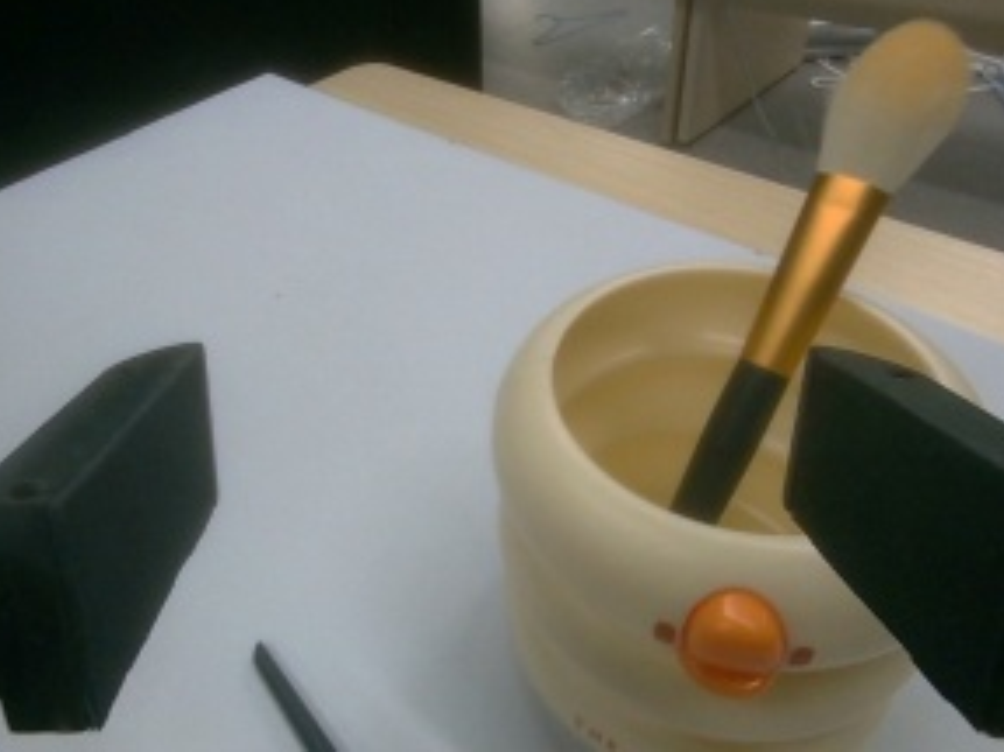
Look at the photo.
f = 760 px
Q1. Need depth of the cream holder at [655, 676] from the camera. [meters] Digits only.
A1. 0.152

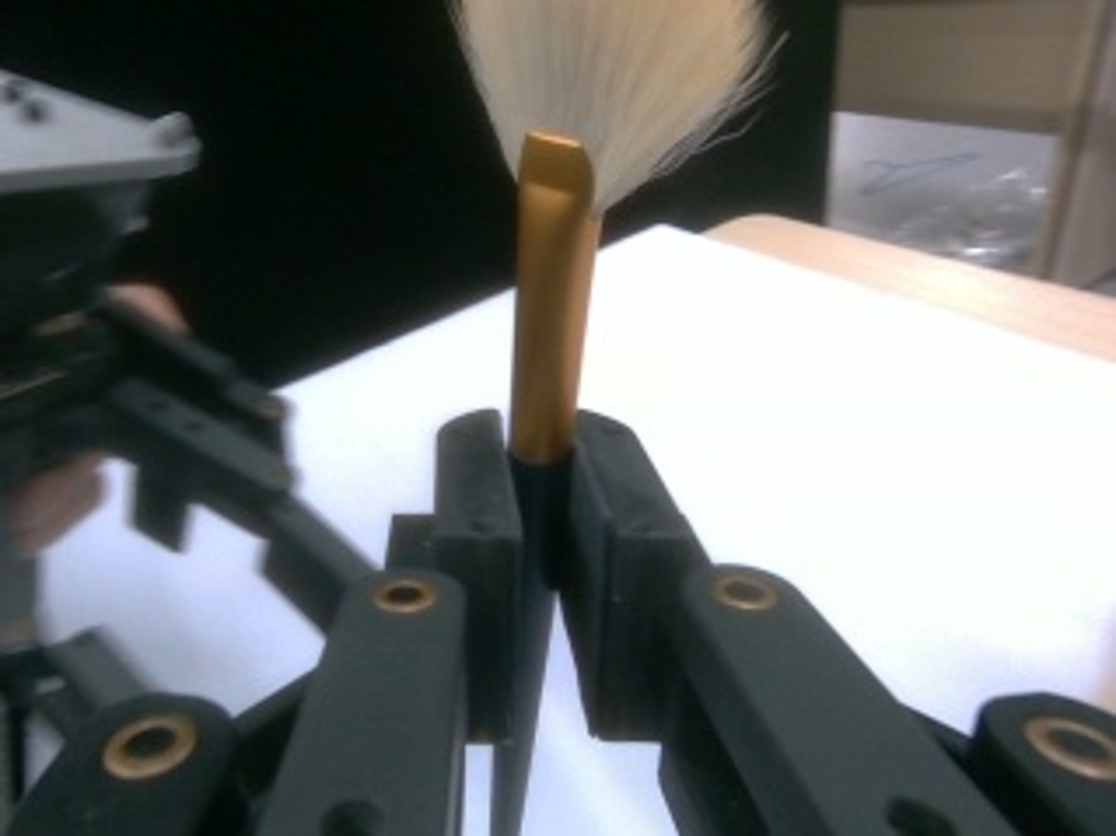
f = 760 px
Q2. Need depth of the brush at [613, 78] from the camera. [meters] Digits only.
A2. 0.078

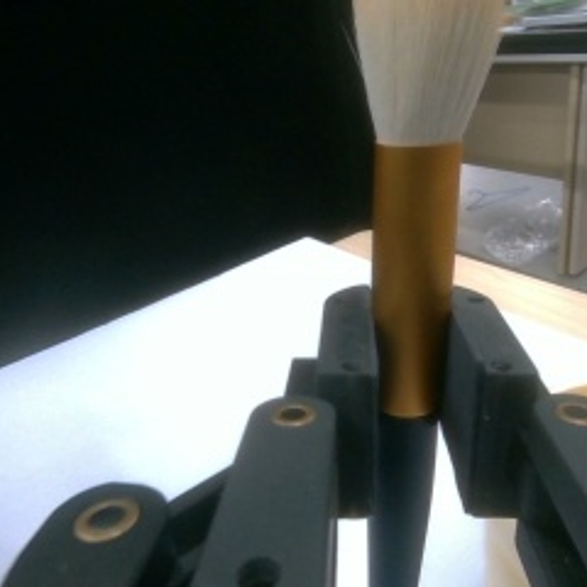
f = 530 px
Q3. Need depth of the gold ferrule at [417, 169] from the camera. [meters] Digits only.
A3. 0.085

